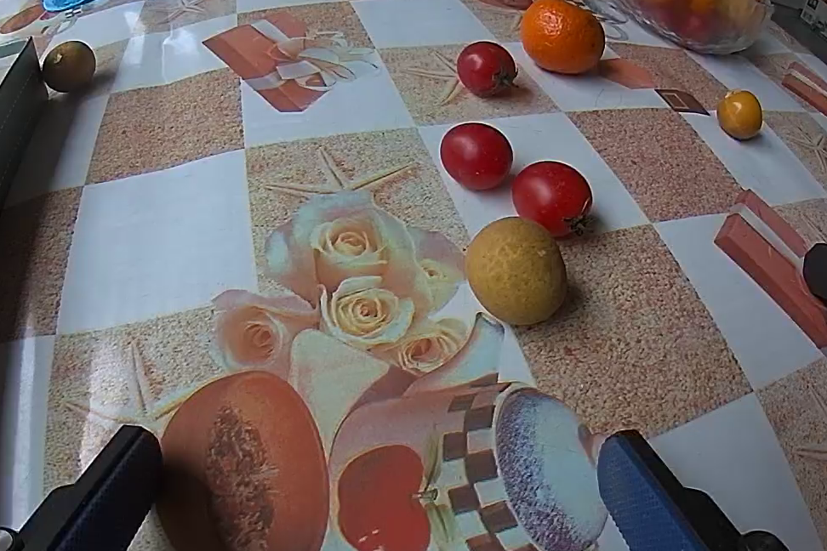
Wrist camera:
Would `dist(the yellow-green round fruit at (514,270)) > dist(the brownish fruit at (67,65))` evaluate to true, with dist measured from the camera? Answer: No.
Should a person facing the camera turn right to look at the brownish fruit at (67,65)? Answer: Yes.
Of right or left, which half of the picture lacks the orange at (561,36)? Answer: Left.
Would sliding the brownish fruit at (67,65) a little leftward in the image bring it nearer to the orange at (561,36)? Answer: No.
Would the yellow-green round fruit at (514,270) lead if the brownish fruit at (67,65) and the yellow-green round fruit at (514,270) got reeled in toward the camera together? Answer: Yes.
